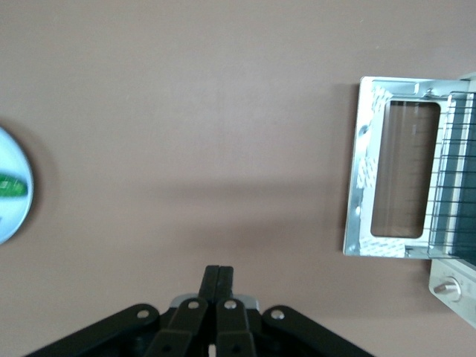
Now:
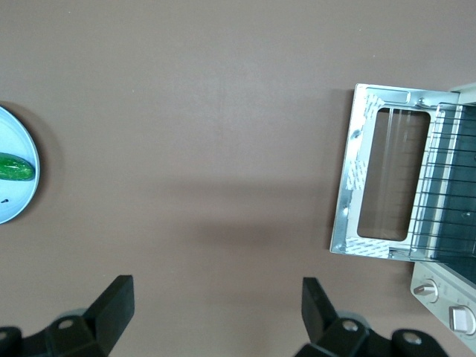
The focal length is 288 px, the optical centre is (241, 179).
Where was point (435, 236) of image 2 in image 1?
[452, 231]
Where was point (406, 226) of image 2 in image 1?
[420, 222]
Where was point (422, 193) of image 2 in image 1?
[437, 187]
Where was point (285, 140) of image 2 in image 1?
[289, 140]
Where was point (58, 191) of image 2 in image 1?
[54, 207]
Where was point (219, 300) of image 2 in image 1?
hidden
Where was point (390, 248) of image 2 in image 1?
[406, 247]
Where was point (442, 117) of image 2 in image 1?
[453, 107]
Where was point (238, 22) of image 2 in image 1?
[234, 19]
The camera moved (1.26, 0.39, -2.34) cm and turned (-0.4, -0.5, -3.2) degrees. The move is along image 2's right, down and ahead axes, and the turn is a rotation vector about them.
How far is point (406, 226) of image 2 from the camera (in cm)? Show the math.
In image 1: (420, 222)
Lens distortion: small
With the camera's turn undone = (420, 222) rotated by (0.4, 0.5, 3.2) degrees = (421, 230)
Disparity in x = 421 - 406 = 15 px
Pixels from centre = 421 - 241 = 180 px
Depth = (focal length · move right - pixels from centre · move ahead) / disparity = (288 · 1.26 - 180 · (-2.34)) / 15 = (362.88 - (-421.2)) / 15 = 784.08 / 15 = 52.3 cm
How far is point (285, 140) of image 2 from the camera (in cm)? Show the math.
In image 1: (289, 140)
Lens distortion: small
With the camera's turn undone = (289, 140) rotated by (0.4, 0.5, 3.2) degrees = (294, 141)
Disparity in x = 294 - 285 = 9 px, too small to triangulate
Depth ≈ 51.0 cm
